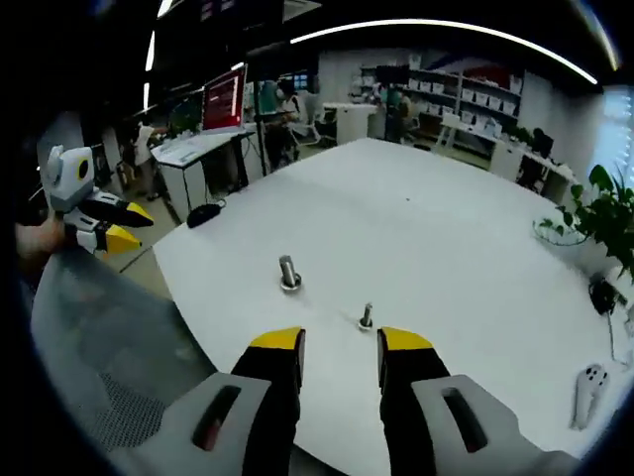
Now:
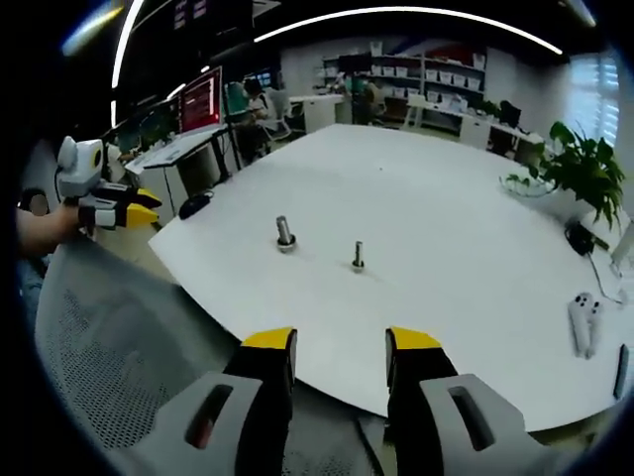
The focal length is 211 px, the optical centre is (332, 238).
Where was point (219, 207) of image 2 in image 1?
[228, 221]
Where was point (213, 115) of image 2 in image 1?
[235, 117]
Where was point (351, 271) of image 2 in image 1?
[356, 328]
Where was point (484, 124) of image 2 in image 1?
[517, 151]
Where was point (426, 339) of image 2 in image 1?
on the gripper
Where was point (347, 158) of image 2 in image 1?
[373, 180]
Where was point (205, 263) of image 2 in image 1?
[203, 285]
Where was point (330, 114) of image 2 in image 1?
[362, 125]
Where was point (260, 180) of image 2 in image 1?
[276, 195]
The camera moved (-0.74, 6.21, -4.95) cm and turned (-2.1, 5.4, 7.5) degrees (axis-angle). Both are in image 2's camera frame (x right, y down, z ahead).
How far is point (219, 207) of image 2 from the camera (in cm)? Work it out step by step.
Match in image 1: (228, 221)
Lens distortion: too large to triangulate
Estimated depth ~ 52.2 cm
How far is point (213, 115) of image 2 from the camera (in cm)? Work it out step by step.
Match in image 1: (235, 117)
Lens distortion: too large to triangulate
Estimated depth ~ 57.6 cm
